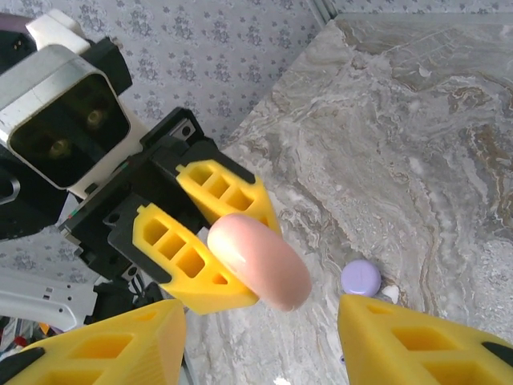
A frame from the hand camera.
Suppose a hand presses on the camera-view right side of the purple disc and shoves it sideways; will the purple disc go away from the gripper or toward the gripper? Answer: Toward the gripper
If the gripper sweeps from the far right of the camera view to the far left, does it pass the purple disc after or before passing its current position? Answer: Before
